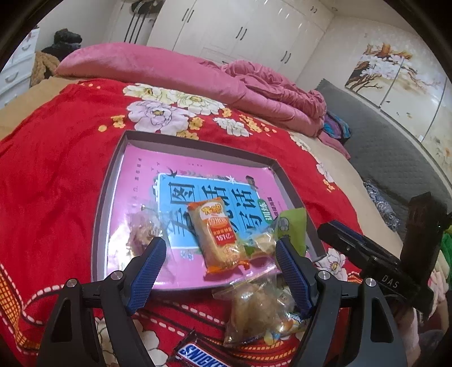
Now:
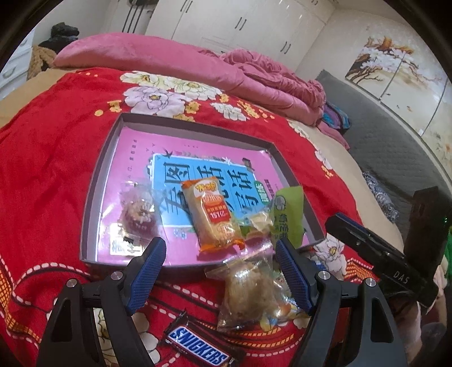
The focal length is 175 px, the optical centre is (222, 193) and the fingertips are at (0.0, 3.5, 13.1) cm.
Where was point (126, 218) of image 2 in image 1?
[135, 243]
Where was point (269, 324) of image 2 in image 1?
[272, 338]
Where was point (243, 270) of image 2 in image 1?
[248, 291]
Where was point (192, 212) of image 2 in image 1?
[199, 234]
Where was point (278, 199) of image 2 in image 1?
[282, 221]
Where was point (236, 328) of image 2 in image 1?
[241, 344]
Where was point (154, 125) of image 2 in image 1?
[158, 143]
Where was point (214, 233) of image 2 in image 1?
[220, 255]
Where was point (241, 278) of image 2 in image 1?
[246, 299]
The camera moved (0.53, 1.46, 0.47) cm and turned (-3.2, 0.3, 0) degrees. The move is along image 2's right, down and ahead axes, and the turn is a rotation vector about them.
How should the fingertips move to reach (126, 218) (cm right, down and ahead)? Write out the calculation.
Match in image 1: (135, 243)
Lens distortion: too large to triangulate
Estimated depth ≈ 14.0 cm
Right of the camera ≈ -8.7 cm
Down from the camera ≈ 2.3 cm
From the fingertips = (right, down, depth) - fingertips = (-8.7, 2.3, 14.0) - (0.0, 3.5, 13.1) = (-8.7, -1.2, 0.9) cm
Between the fingers? no
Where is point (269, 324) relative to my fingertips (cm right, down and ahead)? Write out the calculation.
Match in image 1: (272, 338)
Lens distortion: too large to triangulate
Estimated depth ≈ 13.6 cm
Right of the camera ≈ 4.7 cm
Down from the camera ≈ 13.3 cm
From the fingertips = (right, down, depth) - fingertips = (4.7, 13.3, 13.6) - (0.0, 3.5, 13.1) = (4.7, 9.8, 0.5) cm
Between the fingers? no
